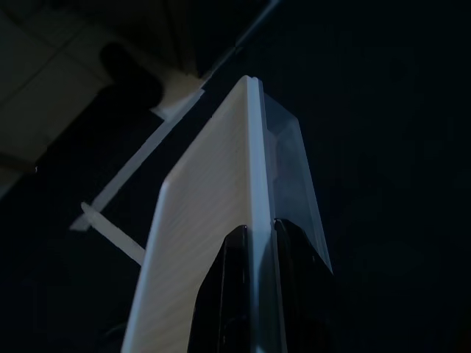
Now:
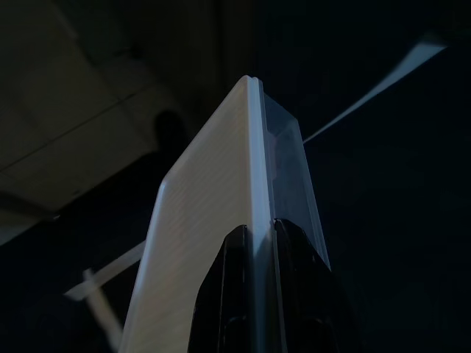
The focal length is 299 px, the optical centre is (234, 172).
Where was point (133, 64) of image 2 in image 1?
[59, 13]
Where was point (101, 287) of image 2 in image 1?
[100, 212]
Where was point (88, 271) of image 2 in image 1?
[84, 203]
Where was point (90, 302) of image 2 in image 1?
[96, 227]
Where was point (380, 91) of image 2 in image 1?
out of view
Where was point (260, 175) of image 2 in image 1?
moved
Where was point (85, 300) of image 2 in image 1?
[90, 227]
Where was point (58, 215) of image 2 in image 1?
[36, 166]
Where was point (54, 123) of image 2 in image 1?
out of view
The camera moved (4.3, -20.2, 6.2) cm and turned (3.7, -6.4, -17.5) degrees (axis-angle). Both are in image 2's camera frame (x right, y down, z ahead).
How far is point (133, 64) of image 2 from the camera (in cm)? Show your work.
Same point in image 1: (59, 13)
Lens distortion: small
Without the rotation = (59, 13) rotated by (-3.7, 6.4, 17.5) degrees = (153, 7)
Disparity in y = 7 - 64 = -57 px
Pixels from centre = 7 - 172 = -165 px
Depth = (focal length * move down - pixels from centre * move ahead) / disparity = (299 * (-20.2) - (-165) * 6.2) / (-57) = (-6039.8 - (-1023)) / (-57) = -5016.8 / (-57) = 88.0 cm
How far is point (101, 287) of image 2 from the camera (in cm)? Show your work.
Same point in image 1: (100, 212)
Lens distortion: small
Without the rotation = (100, 212) rotated by (-3.7, 6.4, 17.5) degrees = (129, 194)
Disparity in y = 194 - 287 = -93 px
Pixels from centre = 194 - 172 = 22 px
Depth = (focal length * move down - pixels from centre * move ahead) / disparity = (299 * (-20.2) - 22 * 6.2) / (-93) = (-6039.8 - 136.4) / (-93) = -6176.2 / (-93) = 66.4 cm
